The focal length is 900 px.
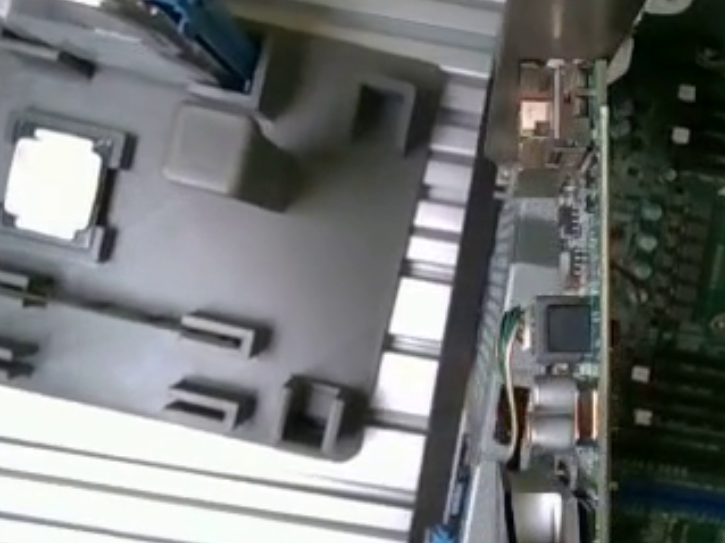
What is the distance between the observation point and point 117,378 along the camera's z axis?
46.6cm

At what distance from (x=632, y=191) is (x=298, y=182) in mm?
166

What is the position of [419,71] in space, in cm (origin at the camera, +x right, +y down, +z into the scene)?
(3.0, -10.1, 45.6)

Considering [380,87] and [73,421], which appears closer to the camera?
[380,87]

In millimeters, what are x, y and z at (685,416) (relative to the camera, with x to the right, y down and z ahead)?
(159, 72, 422)

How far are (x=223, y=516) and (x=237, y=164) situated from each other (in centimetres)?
22.5

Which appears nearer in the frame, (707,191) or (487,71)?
(707,191)

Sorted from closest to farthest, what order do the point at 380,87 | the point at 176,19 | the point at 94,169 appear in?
the point at 176,19 < the point at 380,87 < the point at 94,169

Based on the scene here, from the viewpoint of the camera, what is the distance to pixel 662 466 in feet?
1.393

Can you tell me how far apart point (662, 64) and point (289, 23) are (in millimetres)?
188

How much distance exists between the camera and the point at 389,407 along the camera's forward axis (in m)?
0.461

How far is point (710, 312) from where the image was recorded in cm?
42.3

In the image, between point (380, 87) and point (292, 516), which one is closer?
point (380, 87)

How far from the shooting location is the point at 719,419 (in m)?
0.421

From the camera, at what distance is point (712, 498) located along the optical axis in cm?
42.1

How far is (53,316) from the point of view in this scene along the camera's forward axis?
0.468 meters

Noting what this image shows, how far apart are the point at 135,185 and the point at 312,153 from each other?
90mm

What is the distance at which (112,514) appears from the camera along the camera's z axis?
18.80 inches

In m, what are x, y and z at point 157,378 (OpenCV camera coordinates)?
(-0.101, 0.054, 0.464)

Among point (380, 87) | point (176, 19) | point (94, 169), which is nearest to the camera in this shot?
point (176, 19)

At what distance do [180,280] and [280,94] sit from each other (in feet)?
0.348

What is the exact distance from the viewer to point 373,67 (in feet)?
1.494

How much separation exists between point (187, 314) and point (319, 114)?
0.388 feet
